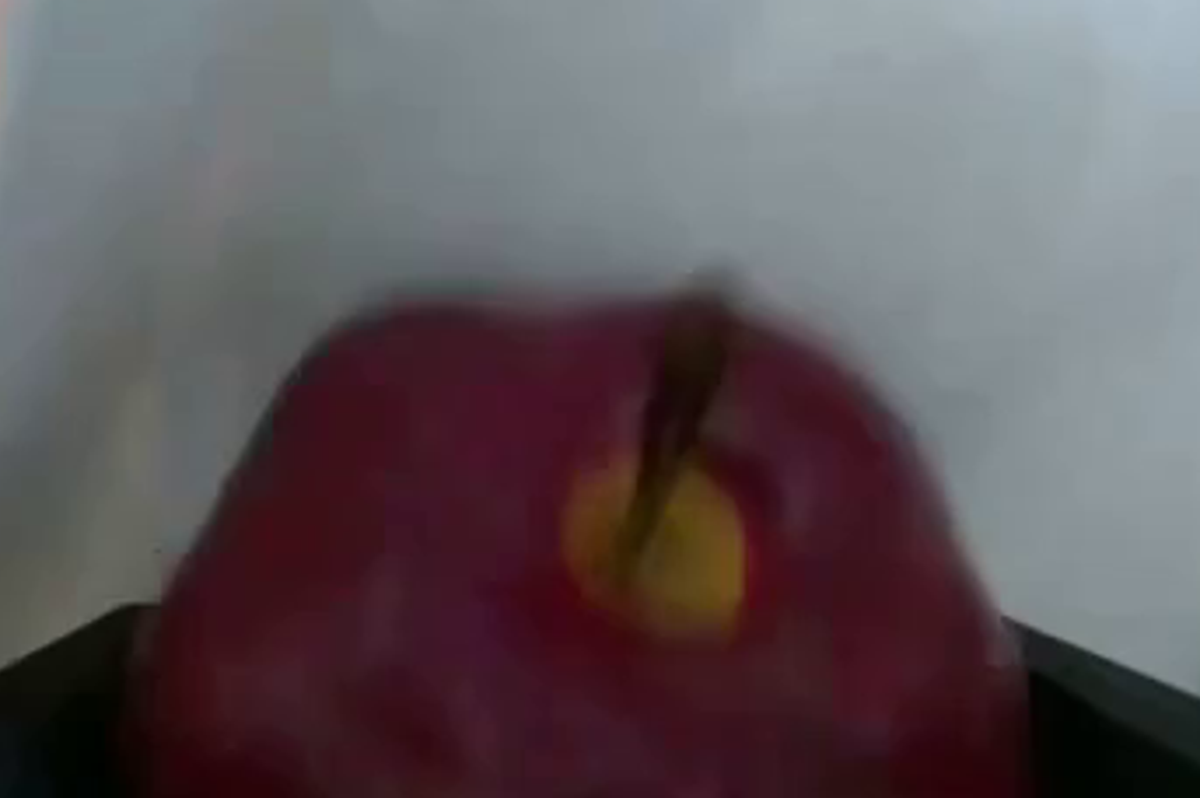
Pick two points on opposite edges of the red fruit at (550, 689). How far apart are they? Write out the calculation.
Actual span ~ 6.5 cm
Edge pixels: (134, 689), (1019, 689)
Span in the image = 1019 - 134 = 885 px
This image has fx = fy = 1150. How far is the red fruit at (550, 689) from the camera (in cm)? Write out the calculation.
Depth = focal length * actual span / span in the image = 1150 * 6.5 / 885 = 8.4 cm
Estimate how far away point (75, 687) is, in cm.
8.1
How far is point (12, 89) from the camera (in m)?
0.121
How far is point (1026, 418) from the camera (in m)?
0.130
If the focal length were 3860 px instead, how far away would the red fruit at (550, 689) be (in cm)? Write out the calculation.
Depth = focal length * actual span / span in the image = 3860 * 6.5 / 885 = 28.4 cm
